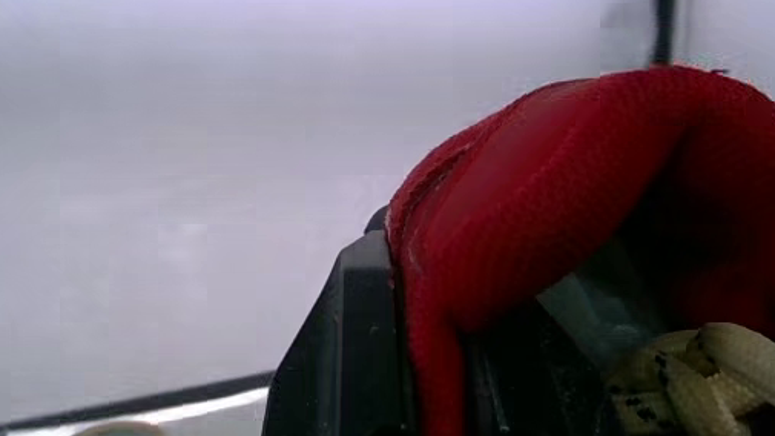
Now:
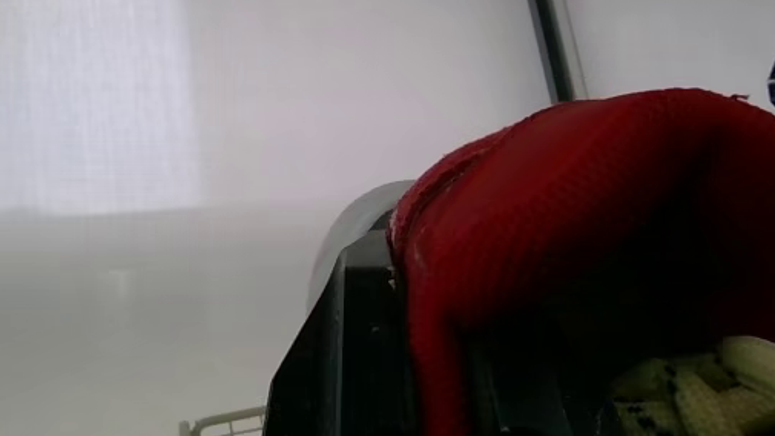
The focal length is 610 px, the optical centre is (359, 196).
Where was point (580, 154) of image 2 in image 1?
on the gripper
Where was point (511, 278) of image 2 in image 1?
on the gripper
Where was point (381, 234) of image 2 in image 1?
on the gripper
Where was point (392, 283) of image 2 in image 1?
on the gripper
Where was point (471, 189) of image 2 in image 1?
on the gripper
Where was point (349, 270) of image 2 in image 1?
on the gripper
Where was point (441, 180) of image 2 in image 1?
on the gripper
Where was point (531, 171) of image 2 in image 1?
on the gripper
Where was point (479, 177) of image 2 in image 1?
on the gripper
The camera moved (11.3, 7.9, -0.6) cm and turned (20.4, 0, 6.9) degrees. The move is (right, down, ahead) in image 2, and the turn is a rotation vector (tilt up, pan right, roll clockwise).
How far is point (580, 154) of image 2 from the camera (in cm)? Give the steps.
Same point in image 1: it moves with the camera, so can't triangulate
Depth ≈ 6.5 cm
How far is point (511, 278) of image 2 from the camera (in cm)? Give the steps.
Same point in image 1: it moves with the camera, so can't triangulate
Depth ≈ 6.3 cm
